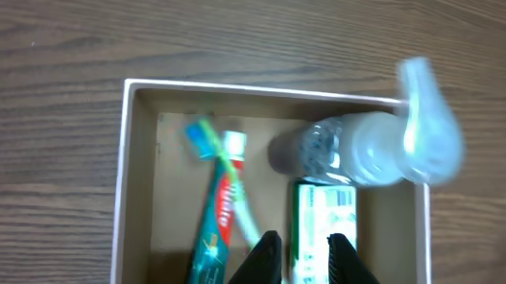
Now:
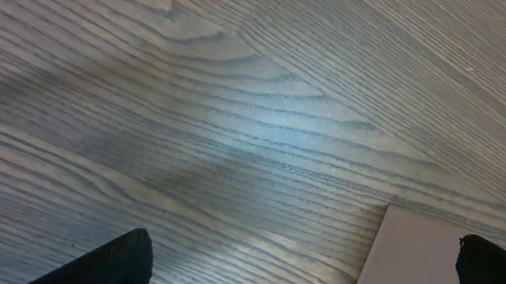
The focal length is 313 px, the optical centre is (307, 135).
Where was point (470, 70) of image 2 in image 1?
out of view
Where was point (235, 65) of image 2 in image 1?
out of view
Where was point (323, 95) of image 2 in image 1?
[15, 28]
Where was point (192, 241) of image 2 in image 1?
out of view
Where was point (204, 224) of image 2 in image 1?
out of view
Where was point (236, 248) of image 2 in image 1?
out of view
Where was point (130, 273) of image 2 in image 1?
on the gripper
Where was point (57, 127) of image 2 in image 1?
out of view
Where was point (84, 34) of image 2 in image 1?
out of view
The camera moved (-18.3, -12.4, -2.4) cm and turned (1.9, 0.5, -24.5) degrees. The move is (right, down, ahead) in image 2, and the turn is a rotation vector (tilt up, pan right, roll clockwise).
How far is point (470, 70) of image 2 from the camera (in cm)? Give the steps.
Match in image 1: out of view, so can't triangulate
Estimated depth ≈ 31.1 cm
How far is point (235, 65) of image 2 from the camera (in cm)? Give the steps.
Match in image 1: out of view, so can't triangulate
Estimated depth ≈ 23.5 cm
